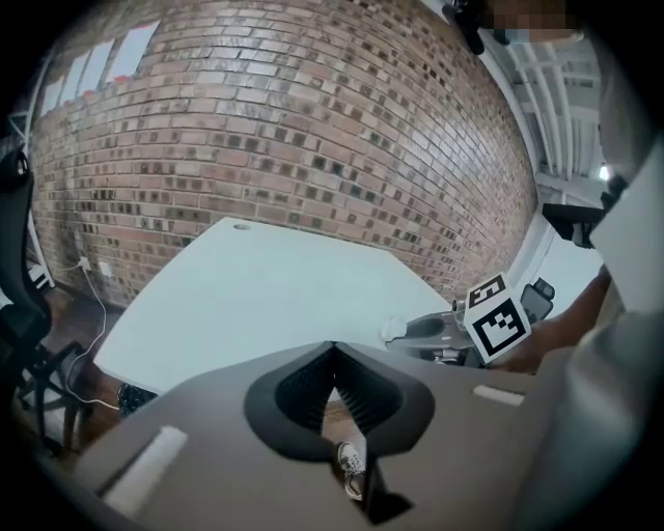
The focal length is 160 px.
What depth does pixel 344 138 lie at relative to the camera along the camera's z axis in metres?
0.519

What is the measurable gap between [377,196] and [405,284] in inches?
16.69

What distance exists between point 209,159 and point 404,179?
0.840m

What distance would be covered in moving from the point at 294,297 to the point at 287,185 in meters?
0.471

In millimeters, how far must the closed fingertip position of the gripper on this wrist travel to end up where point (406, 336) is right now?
167

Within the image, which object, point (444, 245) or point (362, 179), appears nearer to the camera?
point (362, 179)

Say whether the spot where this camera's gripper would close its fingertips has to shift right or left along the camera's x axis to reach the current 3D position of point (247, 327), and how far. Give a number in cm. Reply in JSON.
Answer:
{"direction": "left", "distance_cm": 12.5}

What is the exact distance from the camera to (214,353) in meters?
0.143

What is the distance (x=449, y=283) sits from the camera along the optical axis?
1.248 meters

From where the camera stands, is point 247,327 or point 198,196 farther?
point 198,196

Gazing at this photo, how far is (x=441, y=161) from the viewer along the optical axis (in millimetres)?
656

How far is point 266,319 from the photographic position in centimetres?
21.9

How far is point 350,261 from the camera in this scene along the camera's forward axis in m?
0.535

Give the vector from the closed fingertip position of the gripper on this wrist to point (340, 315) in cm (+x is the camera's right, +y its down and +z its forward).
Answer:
(1.0, 4.3, 17.4)

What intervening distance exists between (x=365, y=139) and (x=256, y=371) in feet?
2.497

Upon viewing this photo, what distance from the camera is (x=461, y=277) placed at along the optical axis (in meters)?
1.269

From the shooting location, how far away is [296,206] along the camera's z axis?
612 mm

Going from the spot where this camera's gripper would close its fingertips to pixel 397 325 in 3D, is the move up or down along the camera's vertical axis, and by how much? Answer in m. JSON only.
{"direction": "down", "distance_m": 0.041}

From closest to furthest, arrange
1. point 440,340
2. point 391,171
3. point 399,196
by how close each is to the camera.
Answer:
point 440,340
point 391,171
point 399,196

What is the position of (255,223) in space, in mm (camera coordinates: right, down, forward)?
(-297, -162, 571)

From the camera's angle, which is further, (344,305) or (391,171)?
(391,171)

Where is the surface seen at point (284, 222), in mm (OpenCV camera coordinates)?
(-194, -177, 630)

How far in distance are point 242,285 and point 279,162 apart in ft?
1.608

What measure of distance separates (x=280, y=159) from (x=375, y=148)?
15.45 inches

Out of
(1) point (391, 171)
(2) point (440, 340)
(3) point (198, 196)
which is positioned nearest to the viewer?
(2) point (440, 340)

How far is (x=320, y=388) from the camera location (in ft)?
0.266

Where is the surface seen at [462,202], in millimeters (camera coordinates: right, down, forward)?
(881, -417, 831)
